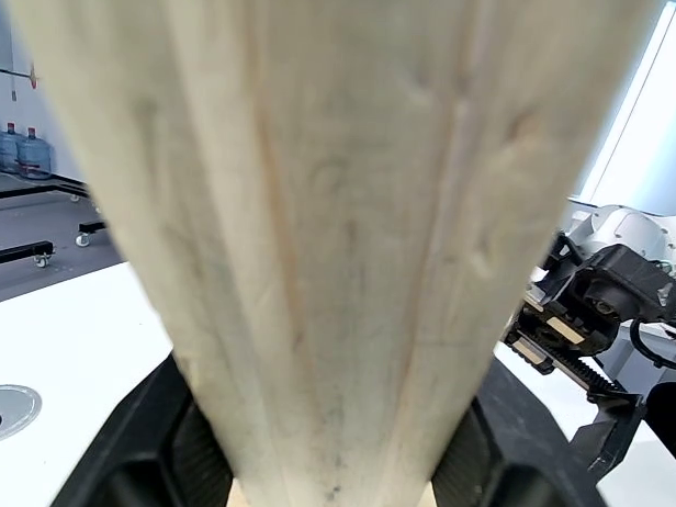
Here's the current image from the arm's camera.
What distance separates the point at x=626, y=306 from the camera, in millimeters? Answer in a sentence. The z-distance from the camera to the point at x=626, y=306 is 173 mm.
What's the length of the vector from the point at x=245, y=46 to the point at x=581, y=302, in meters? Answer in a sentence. The segment joining the point at x=245, y=46 and the point at x=581, y=302 has a length of 0.220 m.
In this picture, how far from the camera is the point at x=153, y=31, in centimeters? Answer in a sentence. The z-distance from the camera to the point at x=153, y=31 is 3.8 cm.
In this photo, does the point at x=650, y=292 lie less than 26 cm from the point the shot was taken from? yes
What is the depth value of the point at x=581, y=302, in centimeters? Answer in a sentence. Relative to the camera, the point at x=581, y=302 sits at a depth of 19.0 cm.
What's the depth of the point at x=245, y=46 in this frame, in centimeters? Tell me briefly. The point at x=245, y=46 sits 3.9 cm from the camera.
